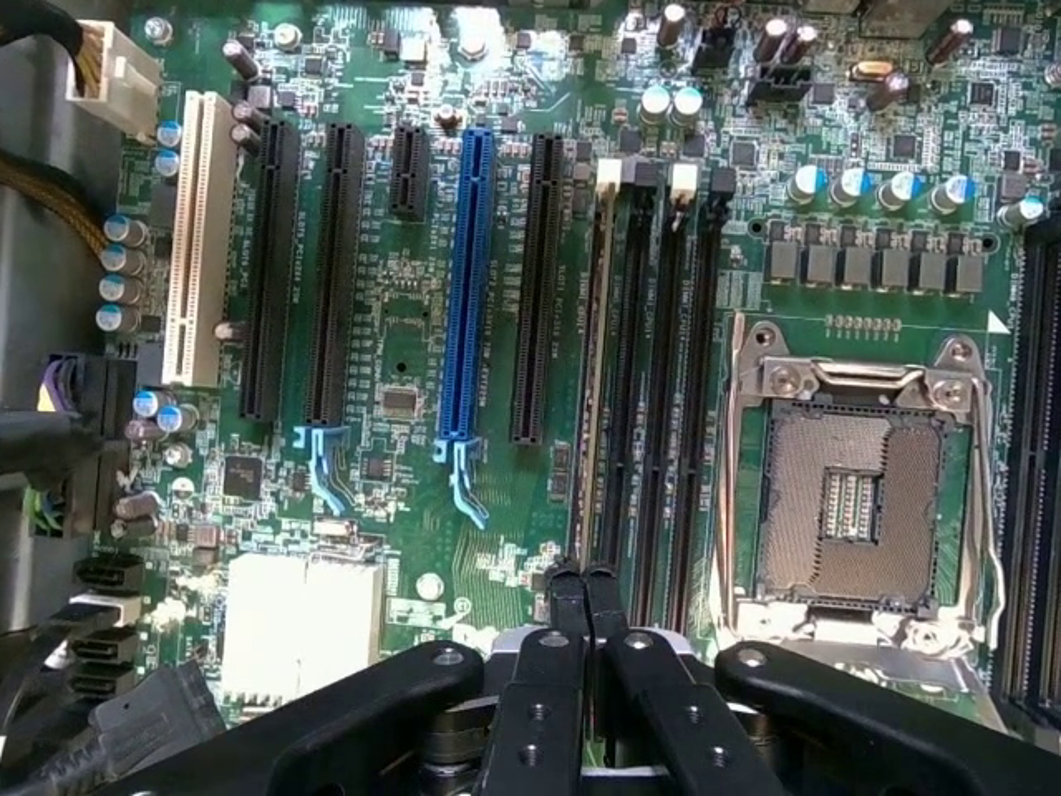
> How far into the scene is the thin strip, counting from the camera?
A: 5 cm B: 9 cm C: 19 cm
C
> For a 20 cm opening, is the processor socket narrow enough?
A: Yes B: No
A
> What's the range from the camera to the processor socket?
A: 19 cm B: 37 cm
A
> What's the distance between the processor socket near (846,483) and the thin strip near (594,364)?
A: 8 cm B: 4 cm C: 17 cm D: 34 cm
A
